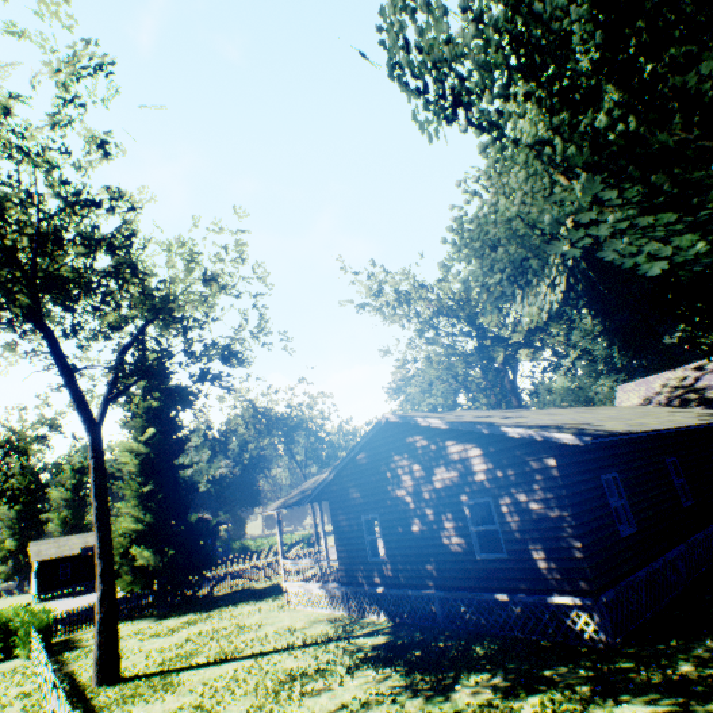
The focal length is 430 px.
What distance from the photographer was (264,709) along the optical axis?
9587 mm

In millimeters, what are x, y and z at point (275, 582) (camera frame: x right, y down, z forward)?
(-5478, 15410, 28925)

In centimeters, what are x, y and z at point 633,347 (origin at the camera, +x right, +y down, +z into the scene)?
(1271, -37, 1976)

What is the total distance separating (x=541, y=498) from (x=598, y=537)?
160cm

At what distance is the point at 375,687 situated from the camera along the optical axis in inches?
378

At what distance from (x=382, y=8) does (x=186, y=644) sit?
2163 centimetres

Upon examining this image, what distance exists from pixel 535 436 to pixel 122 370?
583 inches

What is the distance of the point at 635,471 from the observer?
42.5ft

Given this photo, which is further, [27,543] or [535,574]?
[27,543]

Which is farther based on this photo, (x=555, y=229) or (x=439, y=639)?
(x=555, y=229)

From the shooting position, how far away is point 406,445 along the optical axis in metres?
14.5

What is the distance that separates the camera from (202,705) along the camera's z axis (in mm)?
10454

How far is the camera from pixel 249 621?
61.3ft

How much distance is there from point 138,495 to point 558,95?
27996 mm

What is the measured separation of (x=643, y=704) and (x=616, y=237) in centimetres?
1414

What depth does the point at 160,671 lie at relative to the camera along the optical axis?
13.9 meters

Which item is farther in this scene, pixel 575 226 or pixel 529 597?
pixel 575 226

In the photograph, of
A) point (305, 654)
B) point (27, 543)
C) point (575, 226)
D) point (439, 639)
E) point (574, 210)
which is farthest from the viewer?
point (27, 543)

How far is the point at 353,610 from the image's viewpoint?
1711 centimetres

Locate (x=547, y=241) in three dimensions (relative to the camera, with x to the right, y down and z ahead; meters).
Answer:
(6.94, -4.12, 15.82)

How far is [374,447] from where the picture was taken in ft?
52.1

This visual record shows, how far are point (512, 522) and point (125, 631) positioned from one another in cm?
2158

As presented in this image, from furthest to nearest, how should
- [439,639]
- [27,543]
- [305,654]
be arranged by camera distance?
[27,543], [305,654], [439,639]
